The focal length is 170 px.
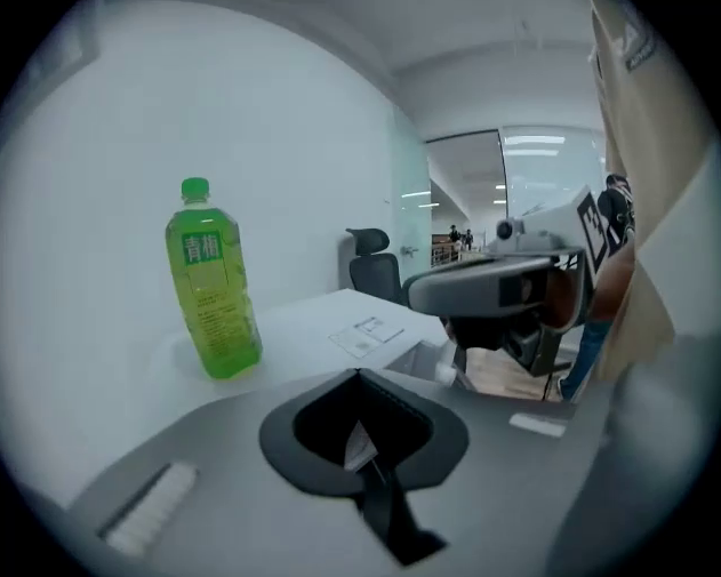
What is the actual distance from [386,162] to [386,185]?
0.203 metres

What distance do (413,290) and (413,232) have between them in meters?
1.653

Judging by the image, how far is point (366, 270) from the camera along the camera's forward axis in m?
0.916

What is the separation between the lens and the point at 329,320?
28.8cm

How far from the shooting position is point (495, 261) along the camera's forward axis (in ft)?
0.411

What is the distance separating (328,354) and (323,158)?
997 mm

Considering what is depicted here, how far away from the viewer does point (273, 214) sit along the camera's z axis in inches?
25.92

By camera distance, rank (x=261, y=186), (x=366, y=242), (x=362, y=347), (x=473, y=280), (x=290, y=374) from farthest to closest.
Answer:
(x=366, y=242), (x=261, y=186), (x=362, y=347), (x=290, y=374), (x=473, y=280)

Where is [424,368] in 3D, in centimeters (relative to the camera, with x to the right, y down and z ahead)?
(9.2, 11.6, 22.8)

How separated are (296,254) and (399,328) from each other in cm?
67.4

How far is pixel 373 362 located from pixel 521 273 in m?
0.161

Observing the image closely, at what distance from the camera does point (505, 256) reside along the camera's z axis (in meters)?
0.125

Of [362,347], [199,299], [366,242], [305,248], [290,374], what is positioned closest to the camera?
[199,299]

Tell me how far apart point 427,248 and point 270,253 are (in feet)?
5.594

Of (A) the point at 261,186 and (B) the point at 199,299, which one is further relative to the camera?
(A) the point at 261,186

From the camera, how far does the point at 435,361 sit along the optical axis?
0.723 ft

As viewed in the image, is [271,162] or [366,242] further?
[366,242]

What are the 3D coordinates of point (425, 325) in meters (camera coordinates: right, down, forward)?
(0.102, 0.057, 0.257)

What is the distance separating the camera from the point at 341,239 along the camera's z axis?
3.185 ft

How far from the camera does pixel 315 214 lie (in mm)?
824

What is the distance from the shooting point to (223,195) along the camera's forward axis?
48.7cm

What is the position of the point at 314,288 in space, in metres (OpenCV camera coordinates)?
(-0.239, 0.000, 0.883)

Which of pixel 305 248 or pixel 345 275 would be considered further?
pixel 345 275
